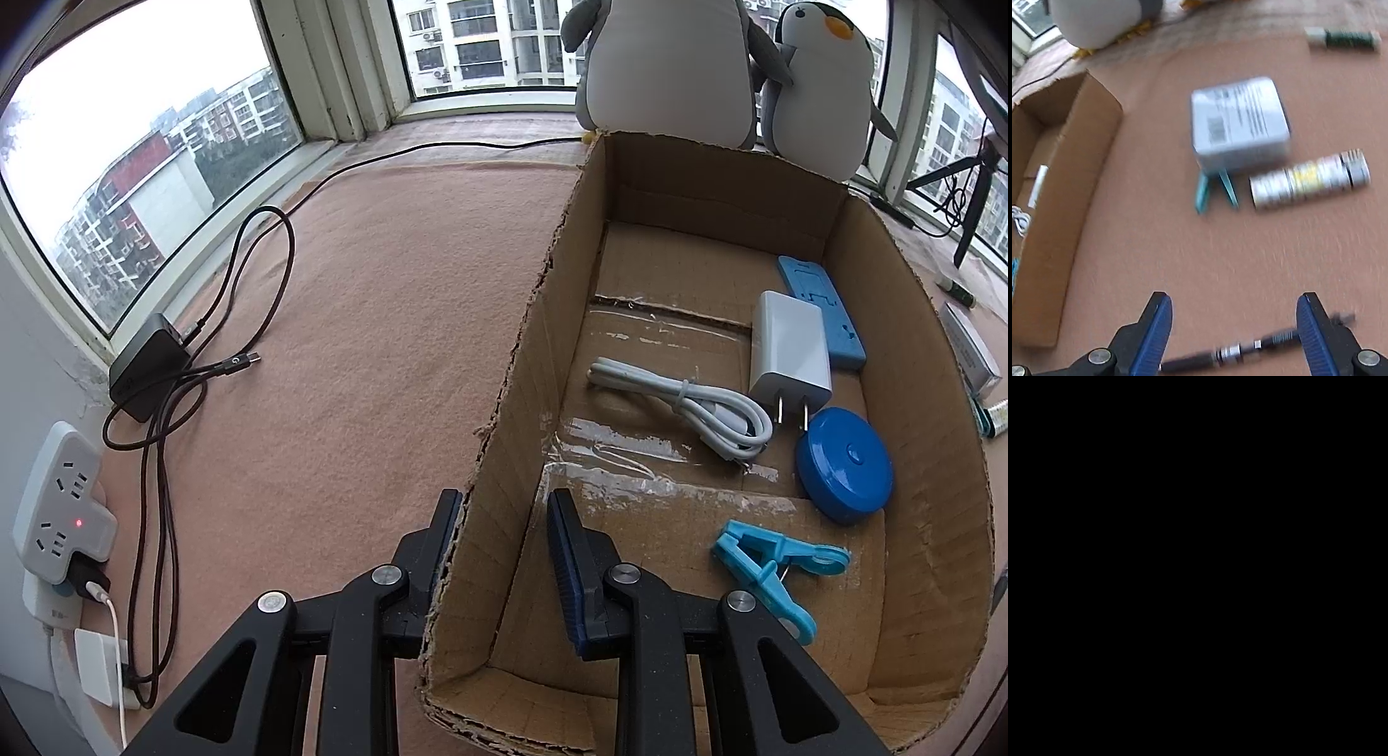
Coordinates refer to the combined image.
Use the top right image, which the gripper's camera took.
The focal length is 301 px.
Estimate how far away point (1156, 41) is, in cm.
33.6
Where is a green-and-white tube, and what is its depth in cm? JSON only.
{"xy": [1343, 40], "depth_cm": 22.6}
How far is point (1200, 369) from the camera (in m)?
0.186
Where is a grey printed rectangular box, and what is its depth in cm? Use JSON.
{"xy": [1238, 123], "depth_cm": 20.4}
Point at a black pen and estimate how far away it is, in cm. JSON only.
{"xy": [1231, 354], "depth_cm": 18.2}
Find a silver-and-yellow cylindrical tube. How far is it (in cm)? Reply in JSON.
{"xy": [1309, 179], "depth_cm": 19.6}
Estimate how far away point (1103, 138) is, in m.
0.271
